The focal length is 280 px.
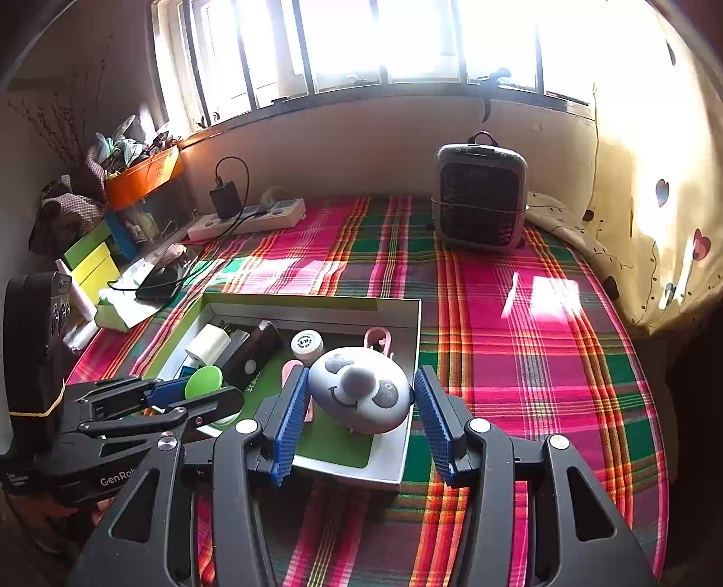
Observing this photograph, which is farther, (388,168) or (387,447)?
(388,168)

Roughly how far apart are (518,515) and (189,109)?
0.986m

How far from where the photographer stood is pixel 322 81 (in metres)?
0.410

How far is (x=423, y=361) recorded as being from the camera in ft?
0.742

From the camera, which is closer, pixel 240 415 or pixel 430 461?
pixel 430 461

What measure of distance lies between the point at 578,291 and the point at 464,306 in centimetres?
15.6

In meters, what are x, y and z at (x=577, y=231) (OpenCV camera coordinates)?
(0.342, -0.113, 0.327)

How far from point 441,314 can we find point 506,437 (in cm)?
19.9

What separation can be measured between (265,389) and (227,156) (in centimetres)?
55.8

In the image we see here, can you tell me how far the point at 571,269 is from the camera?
286mm

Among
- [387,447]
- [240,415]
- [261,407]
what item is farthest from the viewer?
[240,415]

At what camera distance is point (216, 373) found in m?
0.166

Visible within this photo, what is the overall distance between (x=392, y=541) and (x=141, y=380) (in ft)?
0.665

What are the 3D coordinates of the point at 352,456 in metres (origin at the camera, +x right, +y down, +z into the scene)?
(-0.005, 0.106, 0.172)

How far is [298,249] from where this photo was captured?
0.396 metres

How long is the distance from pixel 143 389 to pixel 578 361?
356 millimetres

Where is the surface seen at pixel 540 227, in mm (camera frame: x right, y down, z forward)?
(288, -121, 365)

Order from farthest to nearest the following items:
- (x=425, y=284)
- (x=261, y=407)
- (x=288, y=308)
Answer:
1. (x=425, y=284)
2. (x=288, y=308)
3. (x=261, y=407)

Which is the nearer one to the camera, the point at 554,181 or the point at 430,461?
the point at 430,461

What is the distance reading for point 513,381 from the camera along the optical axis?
196mm

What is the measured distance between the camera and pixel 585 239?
0.313 metres

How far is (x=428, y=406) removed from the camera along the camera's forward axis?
9.4 centimetres

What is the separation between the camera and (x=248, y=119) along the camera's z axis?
0.464 m
